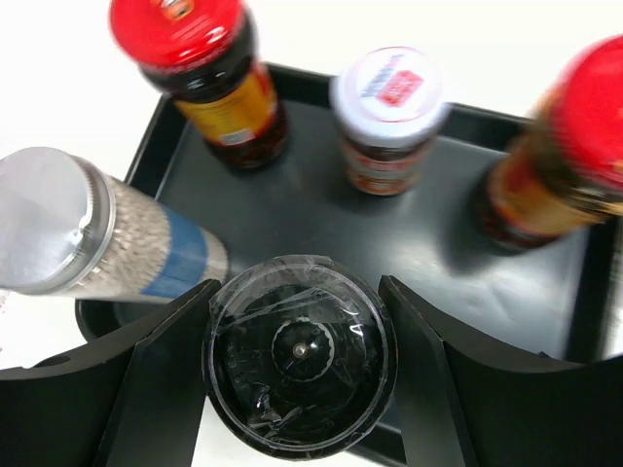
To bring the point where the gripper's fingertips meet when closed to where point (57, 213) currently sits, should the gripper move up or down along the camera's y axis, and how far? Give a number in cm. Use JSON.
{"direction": "up", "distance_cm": 2.8}

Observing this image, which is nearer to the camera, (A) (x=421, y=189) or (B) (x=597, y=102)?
(B) (x=597, y=102)

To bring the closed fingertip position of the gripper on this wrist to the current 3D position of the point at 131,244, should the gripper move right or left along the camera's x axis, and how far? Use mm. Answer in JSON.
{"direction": "left", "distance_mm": 75}

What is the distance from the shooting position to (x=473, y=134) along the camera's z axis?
0.277 meters

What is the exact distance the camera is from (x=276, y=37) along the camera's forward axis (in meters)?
0.326

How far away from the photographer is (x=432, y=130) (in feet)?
0.643

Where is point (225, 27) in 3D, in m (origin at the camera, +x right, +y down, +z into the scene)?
(-0.040, -0.096, 0.174)

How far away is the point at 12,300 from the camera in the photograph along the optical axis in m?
0.304

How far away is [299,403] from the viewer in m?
0.115

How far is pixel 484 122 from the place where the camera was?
26.6cm

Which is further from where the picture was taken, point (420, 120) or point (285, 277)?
point (420, 120)

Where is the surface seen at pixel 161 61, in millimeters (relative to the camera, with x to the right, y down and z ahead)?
(-70, -81, 175)

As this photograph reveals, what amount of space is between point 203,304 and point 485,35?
309 mm

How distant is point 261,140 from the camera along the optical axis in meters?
0.265

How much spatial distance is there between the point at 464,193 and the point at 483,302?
0.257 feet

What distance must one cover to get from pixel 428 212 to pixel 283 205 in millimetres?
107

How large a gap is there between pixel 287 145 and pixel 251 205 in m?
0.056

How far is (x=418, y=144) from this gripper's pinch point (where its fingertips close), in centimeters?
10.7

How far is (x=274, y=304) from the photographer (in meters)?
0.122

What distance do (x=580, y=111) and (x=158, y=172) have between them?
10.88 inches

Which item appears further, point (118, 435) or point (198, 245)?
point (198, 245)

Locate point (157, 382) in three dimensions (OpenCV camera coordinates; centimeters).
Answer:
(-3.6, 3.4, 8.8)

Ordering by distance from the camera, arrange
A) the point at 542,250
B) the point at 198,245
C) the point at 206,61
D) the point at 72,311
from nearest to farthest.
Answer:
the point at 206,61 < the point at 198,245 < the point at 542,250 < the point at 72,311

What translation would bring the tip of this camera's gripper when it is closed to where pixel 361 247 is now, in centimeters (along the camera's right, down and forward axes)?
(4.0, -1.1, 12.9)

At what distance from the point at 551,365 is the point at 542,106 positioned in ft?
0.451

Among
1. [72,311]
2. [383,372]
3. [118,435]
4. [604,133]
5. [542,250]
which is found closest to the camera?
[118,435]

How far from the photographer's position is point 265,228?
29.0cm
